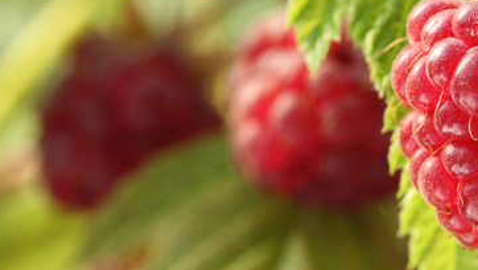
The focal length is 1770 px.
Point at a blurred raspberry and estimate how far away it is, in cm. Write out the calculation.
Position in the image: (308, 121)
Edge pixels: (244, 40), (369, 200)
Size in the image = sqrt((369 - 244)^2 + (200 - 40)^2) = 203 px
Real size: about 2.1 cm
Distance = focal length * real size / size in the image = 1770 * 2.1 / 203 = 18.3 cm
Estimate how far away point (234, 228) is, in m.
0.198
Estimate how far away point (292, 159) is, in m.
0.185
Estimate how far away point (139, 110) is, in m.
0.214
